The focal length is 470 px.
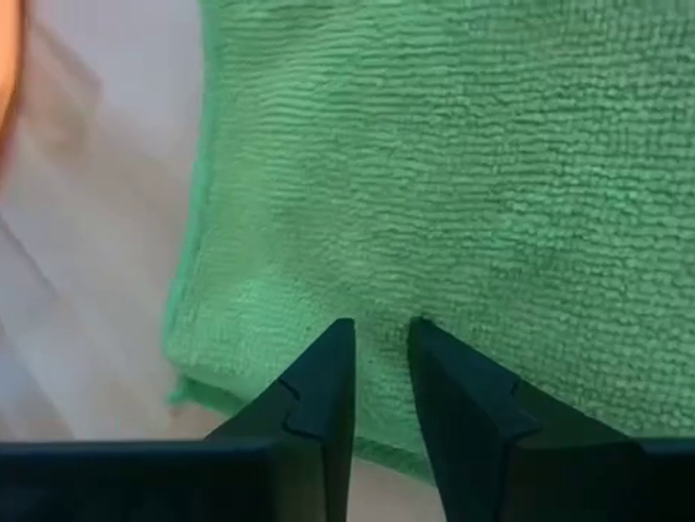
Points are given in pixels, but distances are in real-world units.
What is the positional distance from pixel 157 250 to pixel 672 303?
5.60 inches

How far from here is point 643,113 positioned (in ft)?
0.265

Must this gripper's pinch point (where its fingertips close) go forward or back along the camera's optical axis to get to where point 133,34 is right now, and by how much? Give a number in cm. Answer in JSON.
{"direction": "forward", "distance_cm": 4.2}

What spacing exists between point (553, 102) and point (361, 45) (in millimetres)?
43

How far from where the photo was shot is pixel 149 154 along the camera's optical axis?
0.503 feet

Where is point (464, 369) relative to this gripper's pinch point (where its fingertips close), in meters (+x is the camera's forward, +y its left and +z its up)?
(-0.028, -0.009, -0.001)

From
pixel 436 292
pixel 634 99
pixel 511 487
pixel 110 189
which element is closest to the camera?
pixel 511 487

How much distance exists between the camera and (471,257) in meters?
0.097

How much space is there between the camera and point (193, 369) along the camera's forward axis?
13.6cm

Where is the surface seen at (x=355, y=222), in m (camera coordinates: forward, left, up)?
(0.110, -0.002, 0.009)

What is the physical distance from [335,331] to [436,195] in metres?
0.036

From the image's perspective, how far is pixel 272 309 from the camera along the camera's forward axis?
0.406 ft

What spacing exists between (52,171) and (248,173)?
0.352 ft

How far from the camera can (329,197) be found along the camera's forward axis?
113 millimetres

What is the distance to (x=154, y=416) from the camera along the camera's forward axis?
0.547 ft

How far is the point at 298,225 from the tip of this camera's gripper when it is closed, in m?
0.037

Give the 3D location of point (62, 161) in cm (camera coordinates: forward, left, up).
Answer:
(18.0, 10.9, 3.8)

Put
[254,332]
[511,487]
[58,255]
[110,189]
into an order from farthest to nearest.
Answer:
1. [58,255]
2. [110,189]
3. [254,332]
4. [511,487]

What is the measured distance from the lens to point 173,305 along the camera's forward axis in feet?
0.463

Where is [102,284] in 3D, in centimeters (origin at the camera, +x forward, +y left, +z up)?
(17.5, 9.1, -0.9)

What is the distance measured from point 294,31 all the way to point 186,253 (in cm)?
6.8

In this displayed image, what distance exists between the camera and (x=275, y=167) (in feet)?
0.394

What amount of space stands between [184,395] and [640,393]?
12.8cm

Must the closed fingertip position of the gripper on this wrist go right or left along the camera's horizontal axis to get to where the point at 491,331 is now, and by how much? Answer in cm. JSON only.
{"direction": "right", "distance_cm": 1.9}

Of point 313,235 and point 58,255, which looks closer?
point 313,235

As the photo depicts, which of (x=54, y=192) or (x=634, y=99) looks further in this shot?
(x=54, y=192)

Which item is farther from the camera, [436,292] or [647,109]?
[436,292]
